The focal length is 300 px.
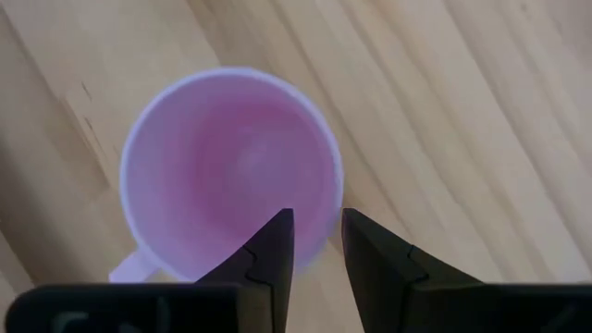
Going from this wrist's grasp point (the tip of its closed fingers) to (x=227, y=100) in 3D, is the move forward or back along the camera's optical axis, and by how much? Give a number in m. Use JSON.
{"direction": "forward", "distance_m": 0.041}

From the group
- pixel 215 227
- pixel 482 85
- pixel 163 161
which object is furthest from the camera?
pixel 482 85

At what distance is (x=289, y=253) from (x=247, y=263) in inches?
0.91

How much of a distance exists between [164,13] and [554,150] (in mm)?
281

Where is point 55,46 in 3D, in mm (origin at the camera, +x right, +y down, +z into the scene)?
(-168, -86, 210)

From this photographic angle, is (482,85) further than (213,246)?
Yes

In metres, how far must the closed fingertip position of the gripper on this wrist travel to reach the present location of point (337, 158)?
0.02

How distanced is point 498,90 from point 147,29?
0.24 m

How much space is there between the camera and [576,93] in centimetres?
19.7

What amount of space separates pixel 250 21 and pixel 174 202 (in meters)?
0.13

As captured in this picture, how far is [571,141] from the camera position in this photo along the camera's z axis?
0.650 ft

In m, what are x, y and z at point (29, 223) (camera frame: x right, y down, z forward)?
(-0.193, 0.040, 0.217)

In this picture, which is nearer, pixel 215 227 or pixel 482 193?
pixel 215 227

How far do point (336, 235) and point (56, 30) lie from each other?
24.3cm

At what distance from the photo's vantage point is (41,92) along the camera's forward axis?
8.35 inches

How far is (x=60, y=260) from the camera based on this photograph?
8.53 inches

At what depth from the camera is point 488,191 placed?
0.661 feet

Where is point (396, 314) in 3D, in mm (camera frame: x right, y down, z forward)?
(21, 30, 62)

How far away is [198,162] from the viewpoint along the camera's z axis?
0.585ft

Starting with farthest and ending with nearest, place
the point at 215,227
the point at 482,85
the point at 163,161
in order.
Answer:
the point at 482,85
the point at 215,227
the point at 163,161

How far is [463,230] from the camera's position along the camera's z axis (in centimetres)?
20.3

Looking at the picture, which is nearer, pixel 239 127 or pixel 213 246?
pixel 213 246

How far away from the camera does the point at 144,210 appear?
12.5 centimetres

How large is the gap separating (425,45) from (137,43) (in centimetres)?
19.7

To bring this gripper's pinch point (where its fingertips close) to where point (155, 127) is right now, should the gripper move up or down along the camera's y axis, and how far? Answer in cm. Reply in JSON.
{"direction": "up", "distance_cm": 3.6}

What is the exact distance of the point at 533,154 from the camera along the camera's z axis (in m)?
0.20

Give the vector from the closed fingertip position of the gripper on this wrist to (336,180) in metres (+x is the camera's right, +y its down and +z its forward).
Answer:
(0.005, -0.014, 0.005)
